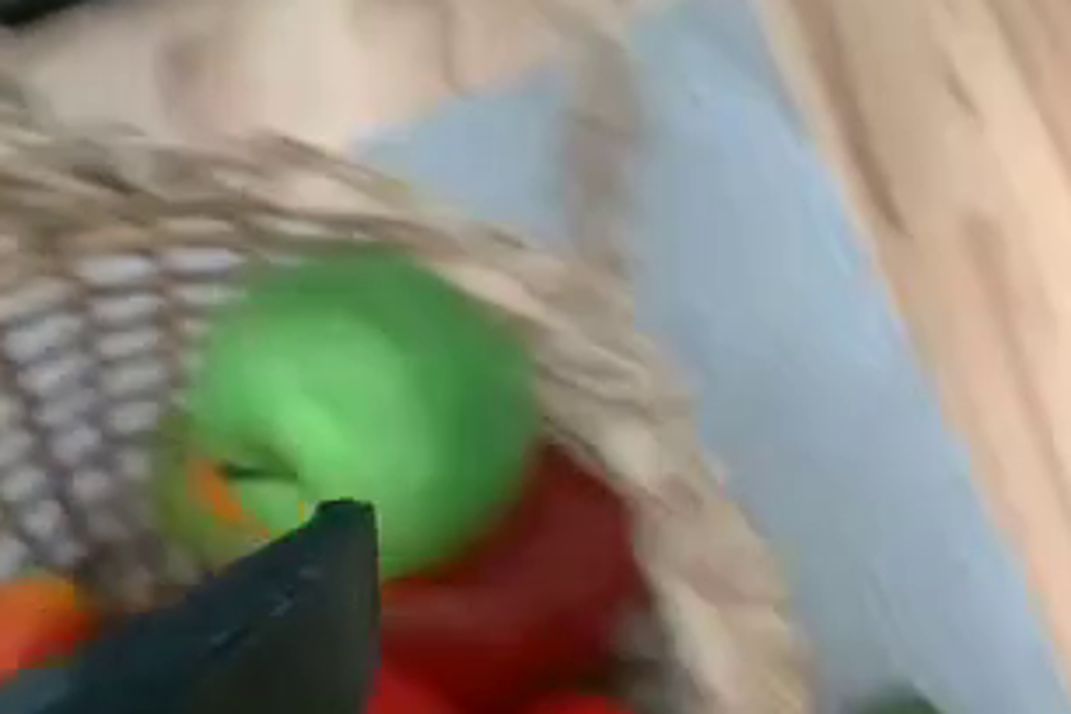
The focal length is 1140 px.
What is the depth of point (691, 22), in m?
0.467
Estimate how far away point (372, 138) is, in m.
0.481
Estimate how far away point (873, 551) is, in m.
0.372
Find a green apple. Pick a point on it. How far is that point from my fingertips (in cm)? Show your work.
Where the fingertips would meet: at (795, 545), depth: about 10.9 cm
Green apple: at (358, 397), depth: about 24.9 cm
Forward = object depth - fingertip depth = 24.9 - 10.9 = 14.0 cm
Right of the fingertips: about -8.2 cm
Down from the fingertips: about -0.9 cm
Total distance = sqrt(forward^2 + right^2 + down^2) = sqrt(14.0^2 + (-8.2)^2 + (-0.9)^2) = 16.2 cm
